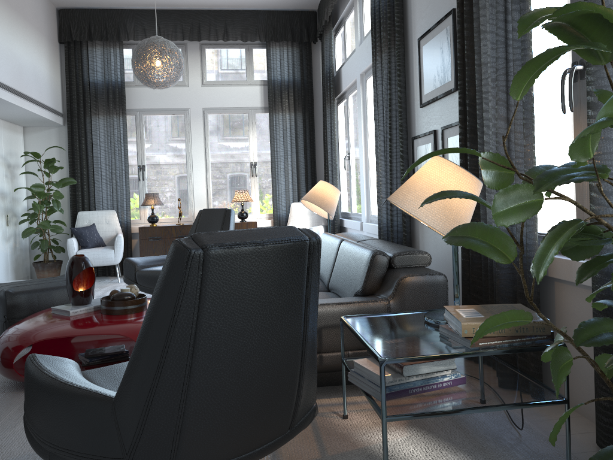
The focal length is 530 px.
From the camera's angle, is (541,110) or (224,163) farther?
(224,163)

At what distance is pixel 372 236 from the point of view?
16.7 ft

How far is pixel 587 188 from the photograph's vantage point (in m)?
2.02

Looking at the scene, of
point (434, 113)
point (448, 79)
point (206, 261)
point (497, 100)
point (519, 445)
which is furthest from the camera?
point (434, 113)

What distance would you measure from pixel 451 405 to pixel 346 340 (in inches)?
27.2

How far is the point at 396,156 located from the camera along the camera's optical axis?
395cm

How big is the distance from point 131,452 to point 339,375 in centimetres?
138

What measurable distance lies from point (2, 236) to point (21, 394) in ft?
12.8

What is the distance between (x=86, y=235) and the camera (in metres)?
6.06

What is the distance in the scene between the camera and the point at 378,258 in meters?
2.47

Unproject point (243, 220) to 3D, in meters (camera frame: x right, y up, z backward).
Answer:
(-0.78, -0.15, -6.54)

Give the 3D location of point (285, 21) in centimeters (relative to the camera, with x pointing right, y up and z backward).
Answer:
(-26, 240, -679)

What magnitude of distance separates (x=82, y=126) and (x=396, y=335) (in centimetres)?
579

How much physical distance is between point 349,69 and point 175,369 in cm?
495

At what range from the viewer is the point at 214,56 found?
686 centimetres

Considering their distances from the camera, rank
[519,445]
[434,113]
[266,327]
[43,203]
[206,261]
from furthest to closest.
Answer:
1. [43,203]
2. [434,113]
3. [519,445]
4. [266,327]
5. [206,261]

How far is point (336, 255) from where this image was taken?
3207mm

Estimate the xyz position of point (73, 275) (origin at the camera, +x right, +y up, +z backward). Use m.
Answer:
(-1.28, -0.36, -2.91)

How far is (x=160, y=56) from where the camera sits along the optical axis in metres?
5.06

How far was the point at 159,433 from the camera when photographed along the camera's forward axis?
3.96 feet

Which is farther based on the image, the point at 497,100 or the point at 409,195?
the point at 497,100

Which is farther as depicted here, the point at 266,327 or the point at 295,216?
the point at 295,216

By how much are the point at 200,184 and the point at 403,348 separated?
5512 mm
